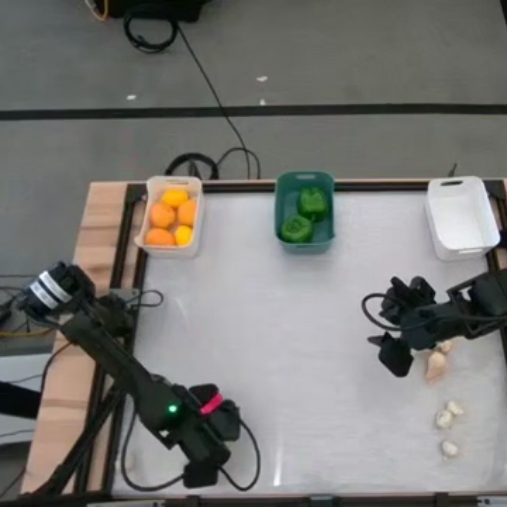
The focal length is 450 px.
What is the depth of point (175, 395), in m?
0.70
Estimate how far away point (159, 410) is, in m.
0.69
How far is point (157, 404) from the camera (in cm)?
69.4
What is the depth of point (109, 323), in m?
0.89
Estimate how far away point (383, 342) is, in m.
0.76
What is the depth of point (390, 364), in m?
0.73
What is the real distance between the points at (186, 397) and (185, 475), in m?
0.19
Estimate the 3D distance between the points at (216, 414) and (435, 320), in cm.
45.3
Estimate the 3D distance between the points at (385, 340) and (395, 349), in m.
0.04
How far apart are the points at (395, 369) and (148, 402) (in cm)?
39.4
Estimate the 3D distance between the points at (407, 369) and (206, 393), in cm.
40.4
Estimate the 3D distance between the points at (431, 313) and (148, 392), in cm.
44.4
